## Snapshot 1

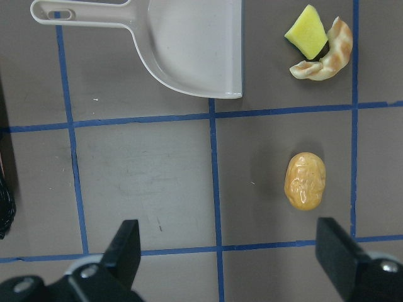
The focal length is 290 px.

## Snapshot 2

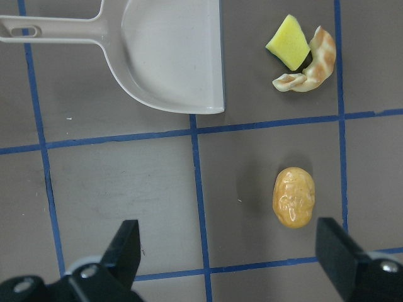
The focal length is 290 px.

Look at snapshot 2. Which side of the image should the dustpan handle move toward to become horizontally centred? right
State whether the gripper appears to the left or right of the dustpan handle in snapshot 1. right
